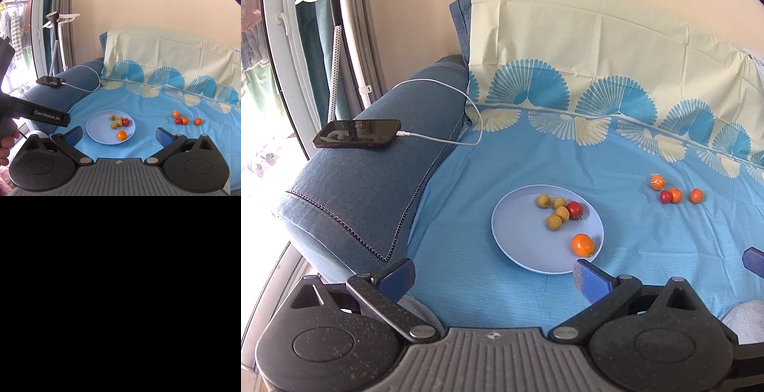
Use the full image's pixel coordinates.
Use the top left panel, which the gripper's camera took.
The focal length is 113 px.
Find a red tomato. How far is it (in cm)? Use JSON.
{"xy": [125, 121], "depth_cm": 45.8}
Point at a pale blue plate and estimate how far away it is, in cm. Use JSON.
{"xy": [98, 129], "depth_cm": 44.0}
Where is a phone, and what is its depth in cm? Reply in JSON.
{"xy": [50, 81], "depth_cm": 46.6}
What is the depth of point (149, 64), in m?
0.730
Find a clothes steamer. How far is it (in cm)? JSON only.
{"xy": [55, 37], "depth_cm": 71.3}
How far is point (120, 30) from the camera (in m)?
0.720
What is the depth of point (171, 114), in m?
0.525
